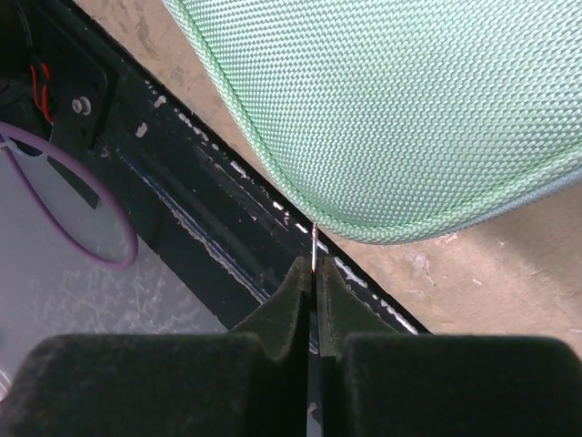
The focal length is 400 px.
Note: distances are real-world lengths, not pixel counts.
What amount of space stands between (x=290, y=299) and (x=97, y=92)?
260mm

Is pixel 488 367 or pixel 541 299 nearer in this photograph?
pixel 488 367

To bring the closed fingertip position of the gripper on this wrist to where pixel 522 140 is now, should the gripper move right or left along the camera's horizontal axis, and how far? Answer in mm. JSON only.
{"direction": "right", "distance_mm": 47}

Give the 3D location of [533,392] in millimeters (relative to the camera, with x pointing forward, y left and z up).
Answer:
(30, -19, -14)

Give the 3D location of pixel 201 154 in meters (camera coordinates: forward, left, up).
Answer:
(0.269, 0.059, 0.043)

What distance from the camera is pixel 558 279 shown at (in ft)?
0.581

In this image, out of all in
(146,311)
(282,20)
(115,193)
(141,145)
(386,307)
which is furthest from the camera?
(146,311)

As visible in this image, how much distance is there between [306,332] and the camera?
80mm

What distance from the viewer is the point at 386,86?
0.342ft

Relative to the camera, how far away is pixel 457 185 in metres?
0.100

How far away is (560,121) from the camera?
8.7 cm

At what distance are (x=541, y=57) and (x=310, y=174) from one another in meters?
0.066

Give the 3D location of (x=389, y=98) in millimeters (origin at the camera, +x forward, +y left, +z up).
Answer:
(105, -27, 32)

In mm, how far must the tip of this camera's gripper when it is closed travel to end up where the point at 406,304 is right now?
99

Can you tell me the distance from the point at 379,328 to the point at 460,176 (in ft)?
0.153

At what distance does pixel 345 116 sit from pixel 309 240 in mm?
138

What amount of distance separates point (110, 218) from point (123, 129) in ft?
0.259

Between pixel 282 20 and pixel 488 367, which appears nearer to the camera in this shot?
pixel 488 367

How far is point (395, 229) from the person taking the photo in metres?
0.110

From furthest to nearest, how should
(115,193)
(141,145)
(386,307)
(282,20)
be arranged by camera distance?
(115,193) > (141,145) > (386,307) > (282,20)

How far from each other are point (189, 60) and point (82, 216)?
7.19 inches

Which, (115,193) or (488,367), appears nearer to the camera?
(488,367)

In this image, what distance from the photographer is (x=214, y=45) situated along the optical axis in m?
0.127

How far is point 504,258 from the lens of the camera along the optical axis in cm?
18.8

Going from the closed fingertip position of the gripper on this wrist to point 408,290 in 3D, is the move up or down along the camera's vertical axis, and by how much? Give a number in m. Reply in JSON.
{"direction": "down", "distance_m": 0.023}

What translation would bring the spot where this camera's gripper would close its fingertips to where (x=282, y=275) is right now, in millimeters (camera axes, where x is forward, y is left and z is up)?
(111, 14, -20)

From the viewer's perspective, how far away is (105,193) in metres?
0.312
